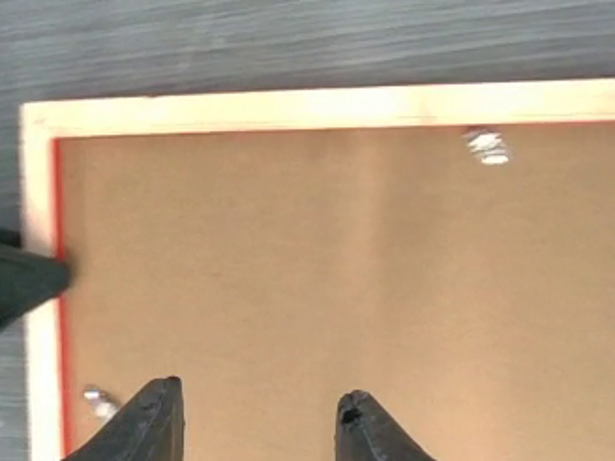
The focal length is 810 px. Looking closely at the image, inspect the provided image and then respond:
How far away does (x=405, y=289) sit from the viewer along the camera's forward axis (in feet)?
1.079

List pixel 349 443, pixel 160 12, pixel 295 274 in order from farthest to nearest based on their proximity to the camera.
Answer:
pixel 160 12
pixel 295 274
pixel 349 443

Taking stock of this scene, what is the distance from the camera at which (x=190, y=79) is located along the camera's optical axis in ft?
1.180

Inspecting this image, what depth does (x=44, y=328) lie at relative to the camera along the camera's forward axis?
0.368m

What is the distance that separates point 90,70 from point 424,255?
17.3 centimetres

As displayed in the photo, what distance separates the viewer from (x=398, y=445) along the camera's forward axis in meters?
0.111

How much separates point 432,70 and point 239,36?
8.3cm

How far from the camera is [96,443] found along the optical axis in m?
0.112

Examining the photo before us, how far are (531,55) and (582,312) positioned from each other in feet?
0.330

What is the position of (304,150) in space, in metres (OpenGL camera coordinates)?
(-0.002, 0.032, -0.338)

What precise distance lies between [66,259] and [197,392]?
8.6cm

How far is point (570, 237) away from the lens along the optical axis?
0.313 m

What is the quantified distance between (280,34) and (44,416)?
0.204m

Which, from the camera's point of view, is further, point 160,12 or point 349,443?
point 160,12

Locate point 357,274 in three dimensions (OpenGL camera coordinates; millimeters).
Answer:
(20, -19, -333)

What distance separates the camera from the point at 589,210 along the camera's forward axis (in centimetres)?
31.2

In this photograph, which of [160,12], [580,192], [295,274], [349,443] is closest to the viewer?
[349,443]

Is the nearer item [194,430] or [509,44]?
[509,44]

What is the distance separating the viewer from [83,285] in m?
0.366

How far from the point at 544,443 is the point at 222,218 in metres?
0.160

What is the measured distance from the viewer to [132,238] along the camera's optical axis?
14.12 inches

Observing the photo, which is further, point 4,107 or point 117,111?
point 4,107

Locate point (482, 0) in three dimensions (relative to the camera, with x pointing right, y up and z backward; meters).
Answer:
(0.068, 0.088, -0.328)
